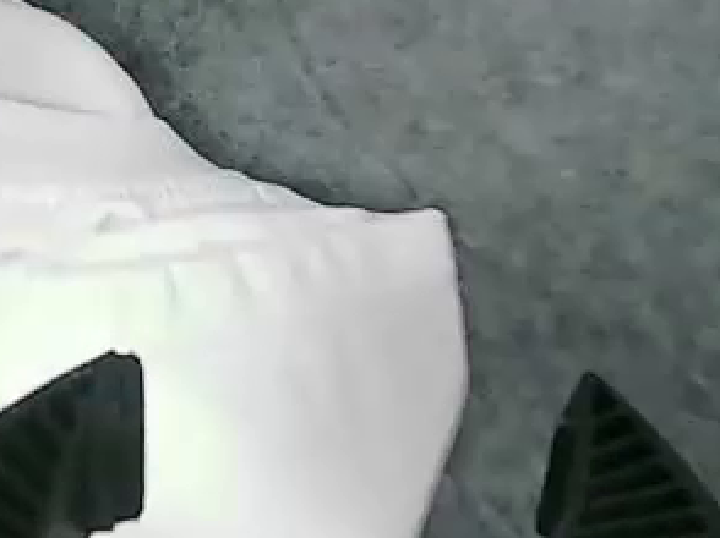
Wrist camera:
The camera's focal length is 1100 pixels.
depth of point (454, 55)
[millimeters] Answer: I'd say 249 mm.
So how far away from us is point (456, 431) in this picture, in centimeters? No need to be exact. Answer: Close to 26 cm.
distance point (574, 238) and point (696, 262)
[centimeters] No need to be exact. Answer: Estimated: 3 cm.
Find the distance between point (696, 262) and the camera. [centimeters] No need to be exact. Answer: Somewhere near 27 cm.
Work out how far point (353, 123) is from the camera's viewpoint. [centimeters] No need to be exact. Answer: Looks like 25 cm.
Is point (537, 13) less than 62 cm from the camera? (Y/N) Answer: Y
